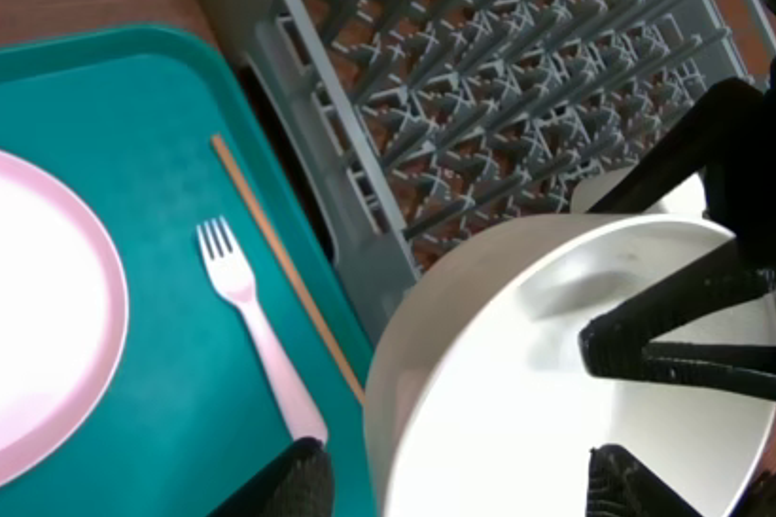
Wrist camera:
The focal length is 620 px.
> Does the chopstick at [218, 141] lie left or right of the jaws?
Left
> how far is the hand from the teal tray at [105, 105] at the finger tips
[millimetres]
380 millimetres
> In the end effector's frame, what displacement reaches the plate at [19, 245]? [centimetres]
Left 24.3 centimetres, down 7.4 centimetres, forward 23.2 centimetres
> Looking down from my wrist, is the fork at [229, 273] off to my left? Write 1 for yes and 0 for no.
1
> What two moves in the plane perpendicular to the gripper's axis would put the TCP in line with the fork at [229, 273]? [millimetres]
Left 146 millimetres, down 113 millimetres
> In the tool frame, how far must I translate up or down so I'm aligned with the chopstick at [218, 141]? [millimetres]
Down 42 millimetres
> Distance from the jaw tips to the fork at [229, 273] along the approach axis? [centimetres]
27.1 centimetres
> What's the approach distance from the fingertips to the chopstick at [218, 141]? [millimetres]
326 millimetres
